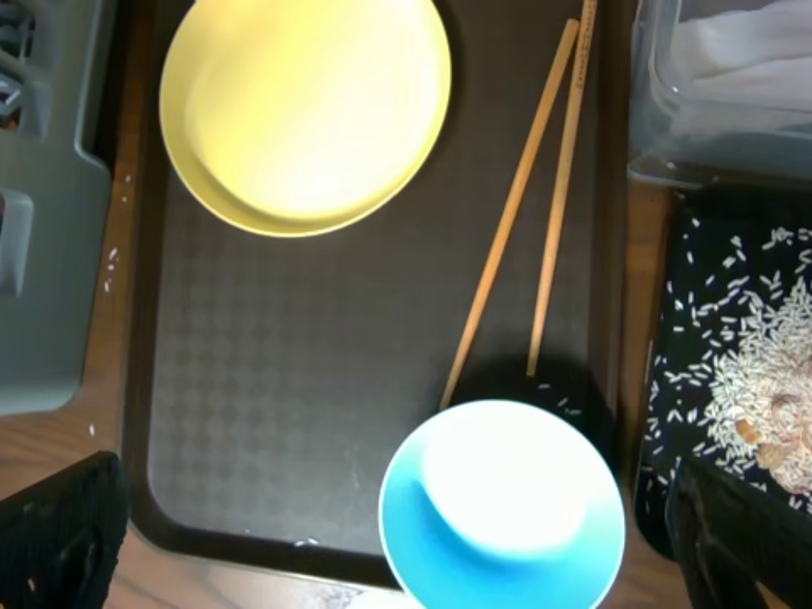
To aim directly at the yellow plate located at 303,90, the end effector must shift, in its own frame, up.
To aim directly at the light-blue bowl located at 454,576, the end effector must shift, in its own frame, down.
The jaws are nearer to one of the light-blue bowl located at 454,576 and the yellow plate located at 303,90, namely the light-blue bowl.
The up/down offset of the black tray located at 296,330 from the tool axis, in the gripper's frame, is 8.8 cm down.
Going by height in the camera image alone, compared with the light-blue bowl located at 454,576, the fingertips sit higher.
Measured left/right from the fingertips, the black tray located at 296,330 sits 6.0 cm left.
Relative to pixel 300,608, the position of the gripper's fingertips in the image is higher.
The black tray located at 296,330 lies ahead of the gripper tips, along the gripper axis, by 23.4 cm.
